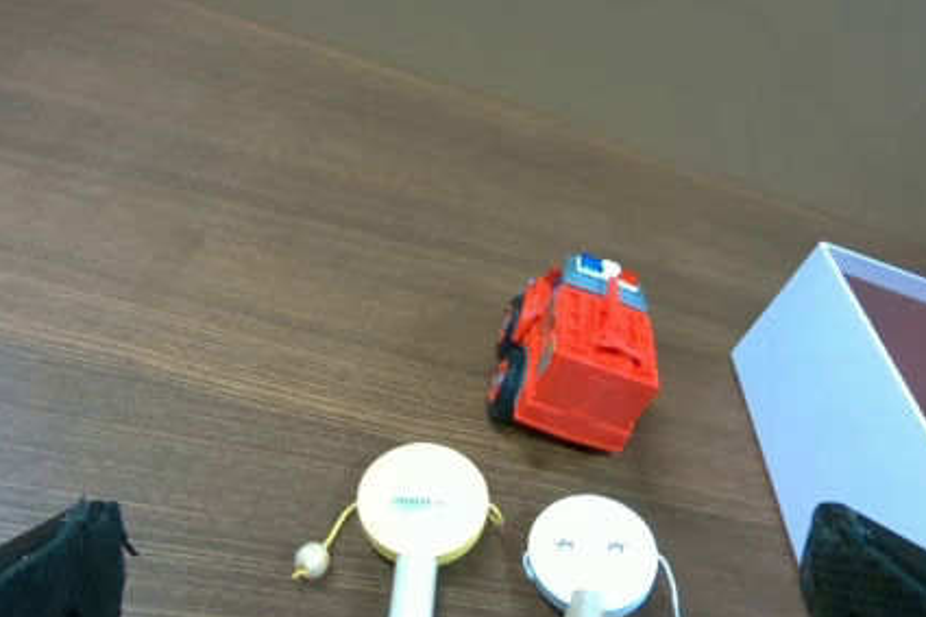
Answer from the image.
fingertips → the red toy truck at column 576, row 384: 198mm.
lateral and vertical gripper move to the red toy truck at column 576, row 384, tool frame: Right 45mm; down 90mm.
